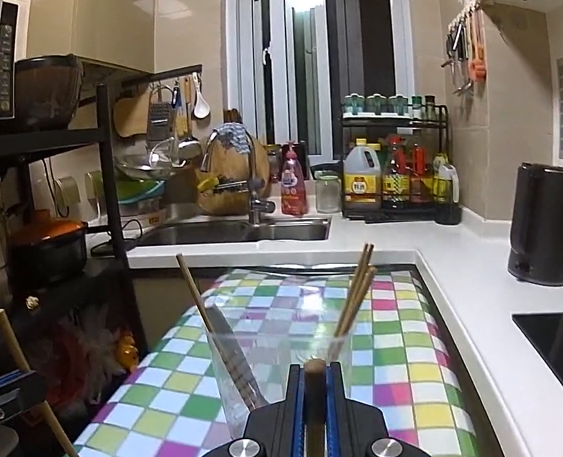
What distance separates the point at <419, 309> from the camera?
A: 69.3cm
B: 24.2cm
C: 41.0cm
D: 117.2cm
A
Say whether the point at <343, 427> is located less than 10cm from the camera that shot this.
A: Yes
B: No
A
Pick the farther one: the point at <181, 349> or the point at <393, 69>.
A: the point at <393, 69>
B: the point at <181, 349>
A
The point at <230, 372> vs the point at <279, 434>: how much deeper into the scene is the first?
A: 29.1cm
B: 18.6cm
A
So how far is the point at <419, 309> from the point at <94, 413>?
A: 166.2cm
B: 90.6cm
B
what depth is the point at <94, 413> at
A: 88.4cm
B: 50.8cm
A
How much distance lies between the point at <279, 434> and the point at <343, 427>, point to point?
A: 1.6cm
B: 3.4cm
A
